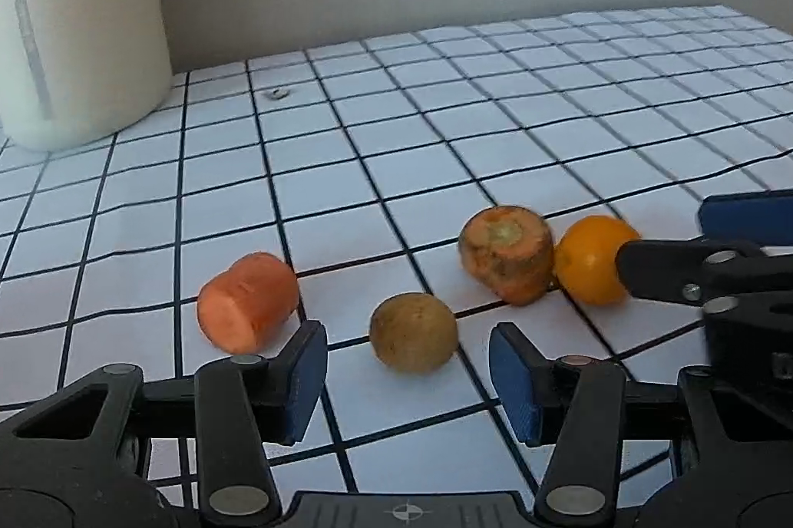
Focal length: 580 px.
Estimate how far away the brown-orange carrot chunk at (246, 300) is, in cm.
18.9
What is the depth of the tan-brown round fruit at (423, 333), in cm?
17.8
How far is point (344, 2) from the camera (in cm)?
45.1
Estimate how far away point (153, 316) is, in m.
0.20
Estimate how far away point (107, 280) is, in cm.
21.8
